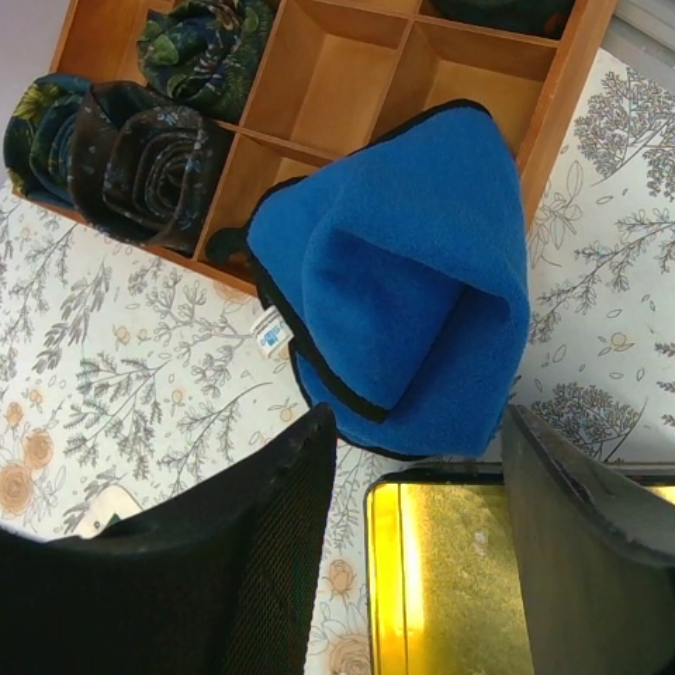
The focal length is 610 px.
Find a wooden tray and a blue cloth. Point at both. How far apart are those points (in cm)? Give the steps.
Wooden tray: pixel (370, 59), depth: about 38.0 cm
Blue cloth: pixel (386, 242), depth: about 24.8 cm
Offset across the image: about 13.8 cm
Depth offset = 38.0 - 24.8 = 13.2 cm
Total distance = sqrt(offset across the image^2 + depth offset^2) = sqrt(13.8^2 + 13.2^2) = 19.1 cm
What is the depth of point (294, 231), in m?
0.298
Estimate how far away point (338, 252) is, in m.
0.260
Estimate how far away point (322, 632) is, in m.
0.378
